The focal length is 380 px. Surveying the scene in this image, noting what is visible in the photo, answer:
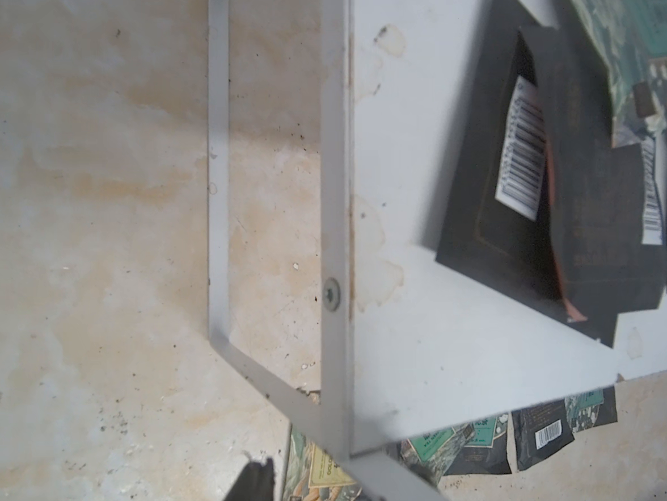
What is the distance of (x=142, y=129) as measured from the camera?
21.1 cm

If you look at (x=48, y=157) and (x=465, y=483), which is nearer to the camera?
(x=48, y=157)

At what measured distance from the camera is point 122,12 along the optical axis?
0.682 feet

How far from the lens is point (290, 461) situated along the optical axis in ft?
0.817

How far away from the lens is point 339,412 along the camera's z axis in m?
0.091

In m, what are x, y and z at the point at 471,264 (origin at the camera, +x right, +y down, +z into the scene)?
(0.037, 0.004, 0.104)

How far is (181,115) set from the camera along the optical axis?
222mm

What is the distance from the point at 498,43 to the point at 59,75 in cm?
20.8

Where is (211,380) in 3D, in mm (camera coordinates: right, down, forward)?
(-74, 74, 227)

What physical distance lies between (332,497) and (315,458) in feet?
0.100

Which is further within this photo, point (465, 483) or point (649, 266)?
point (465, 483)

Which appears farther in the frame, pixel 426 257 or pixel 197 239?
pixel 197 239

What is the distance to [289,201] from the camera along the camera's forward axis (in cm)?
25.3

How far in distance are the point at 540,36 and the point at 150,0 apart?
207mm

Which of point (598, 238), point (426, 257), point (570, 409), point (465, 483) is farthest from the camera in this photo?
point (570, 409)

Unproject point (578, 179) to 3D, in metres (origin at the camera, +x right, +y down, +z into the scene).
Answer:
(0.072, -0.019, 0.115)

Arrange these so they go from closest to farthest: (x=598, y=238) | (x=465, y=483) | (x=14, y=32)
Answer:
(x=598, y=238), (x=14, y=32), (x=465, y=483)

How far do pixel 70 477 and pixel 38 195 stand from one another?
13.7 centimetres

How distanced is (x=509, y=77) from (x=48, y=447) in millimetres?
252

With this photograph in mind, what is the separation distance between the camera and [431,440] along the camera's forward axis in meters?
0.301

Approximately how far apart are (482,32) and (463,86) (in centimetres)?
1.7

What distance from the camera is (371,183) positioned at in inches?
3.61

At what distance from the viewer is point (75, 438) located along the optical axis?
7.60 inches
